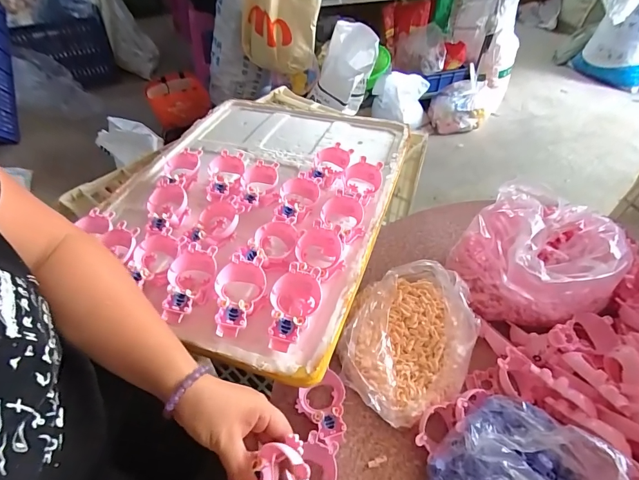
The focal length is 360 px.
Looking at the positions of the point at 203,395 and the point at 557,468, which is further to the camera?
the point at 557,468

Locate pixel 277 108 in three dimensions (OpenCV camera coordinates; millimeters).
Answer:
(-95, -299, 827)

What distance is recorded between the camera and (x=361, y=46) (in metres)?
1.705

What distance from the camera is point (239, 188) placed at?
1.964ft

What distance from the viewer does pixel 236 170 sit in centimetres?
62.1

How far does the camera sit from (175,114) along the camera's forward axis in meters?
2.030

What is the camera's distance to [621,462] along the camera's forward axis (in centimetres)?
35.3

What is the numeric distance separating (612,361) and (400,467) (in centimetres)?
32.2

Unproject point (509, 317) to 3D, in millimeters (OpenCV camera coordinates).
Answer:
(295, 121, 563)

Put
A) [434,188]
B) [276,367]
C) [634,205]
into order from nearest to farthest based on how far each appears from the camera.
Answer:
[276,367] < [634,205] < [434,188]

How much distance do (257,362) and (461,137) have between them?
6.985 ft

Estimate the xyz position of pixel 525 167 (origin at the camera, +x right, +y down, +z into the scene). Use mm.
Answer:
(988, -347, 1735)

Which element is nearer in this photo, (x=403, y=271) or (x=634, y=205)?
(x=403, y=271)

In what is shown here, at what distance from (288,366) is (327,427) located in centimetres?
13.9

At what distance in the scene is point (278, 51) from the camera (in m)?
1.677

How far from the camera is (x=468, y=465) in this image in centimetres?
42.3

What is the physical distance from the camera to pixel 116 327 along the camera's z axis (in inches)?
13.23

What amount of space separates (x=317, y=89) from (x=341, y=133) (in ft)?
3.760

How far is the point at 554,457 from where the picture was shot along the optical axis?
42.4 centimetres

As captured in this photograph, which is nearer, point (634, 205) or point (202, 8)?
point (634, 205)

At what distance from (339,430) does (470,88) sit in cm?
209.1

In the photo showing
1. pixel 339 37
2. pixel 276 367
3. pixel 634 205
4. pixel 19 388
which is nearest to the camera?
pixel 19 388

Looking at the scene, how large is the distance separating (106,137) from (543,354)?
6.412 ft
